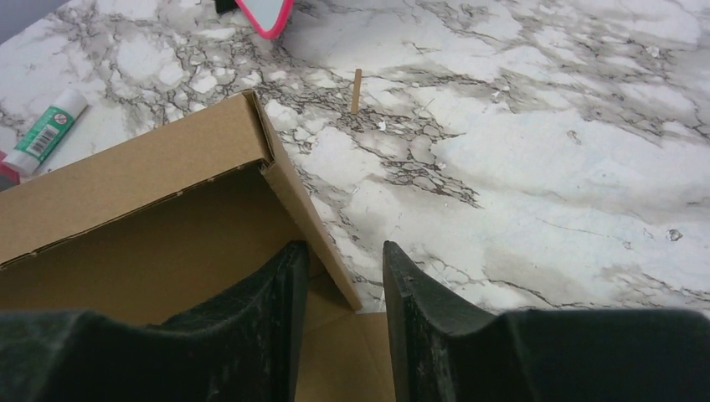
- How much farther forward along the gripper's axis is the glue stick seen at (43, 137) than the fingertips? Reply in plain English.
- That'd be 153 mm.
- Work out how far the box seen at (131, 226) is from the camera's viewpoint. Reply in plain English.
- The depth is 126 mm.
- Tell me whether the box seen at (131, 226) is left or right of the end effector. Reply in plain English.
- From what I can see, left.
- Compute the distance along the gripper's forward axis from the finger tips to the small wooden stick seen at (358, 71). Reply in plain English.
- 193 mm more.
- To grab the glue stick seen at (43, 137), do I steer left or right? Reply in plain English.
- Pretty sure it's left.
